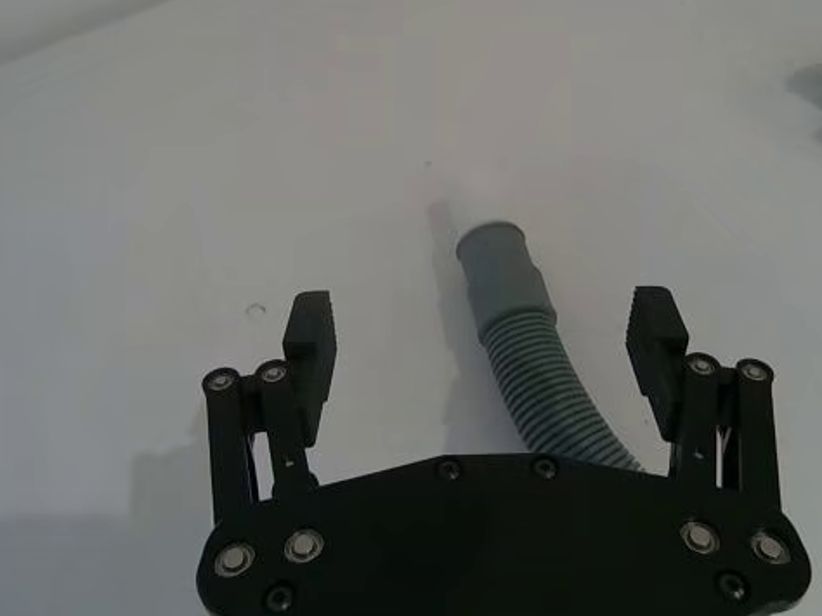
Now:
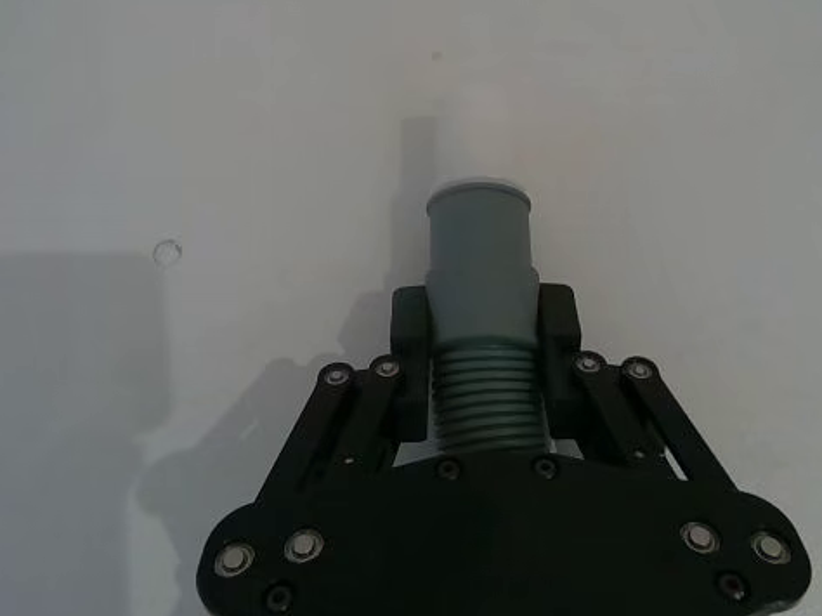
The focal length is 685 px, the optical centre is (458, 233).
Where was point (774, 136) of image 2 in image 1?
[662, 183]
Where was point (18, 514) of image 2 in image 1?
[174, 478]
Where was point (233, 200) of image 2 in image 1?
[297, 265]
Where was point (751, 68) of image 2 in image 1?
[641, 142]
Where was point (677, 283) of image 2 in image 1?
[606, 284]
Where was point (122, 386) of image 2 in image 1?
hidden
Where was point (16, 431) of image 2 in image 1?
[167, 425]
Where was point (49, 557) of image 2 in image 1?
[197, 504]
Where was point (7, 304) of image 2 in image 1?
[153, 347]
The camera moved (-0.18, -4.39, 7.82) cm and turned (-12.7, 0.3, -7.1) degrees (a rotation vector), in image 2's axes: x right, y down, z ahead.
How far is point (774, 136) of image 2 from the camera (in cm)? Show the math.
In image 1: (662, 183)
Lens distortion: small
Corrected for the turn = (662, 183) rotated by (12.7, -0.3, 7.1) degrees = (680, 53)
Parallax in x = 680 - 774 = -94 px
Pixels from centre = 680 - 458 = 222 px
Depth = (focal length × move right - pixels from centre × move ahead) / parallax = (685 × (-0.18) - 222 × 7.82) / (-94) = (-123.3 - 1736.04) / (-94) = -1859.34 / (-94) = 19.8 cm
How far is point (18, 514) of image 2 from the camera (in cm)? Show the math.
In image 1: (174, 478)
Lens distortion: small
Corrected for the turn = (174, 478) rotated by (12.7, -0.3, 7.1) degrees = (165, 283)
Parallax in y = 283 - 514 = -231 px
Pixels from centre = 283 - 233 = 50 px
Depth = (focal length × move down - pixels from centre × move ahead) / parallax = (685 × (-4.39) - 50 × 7.82) / (-231) = (-3007.15 - 391) / (-231) = -3398.15 / (-231) = 14.7 cm
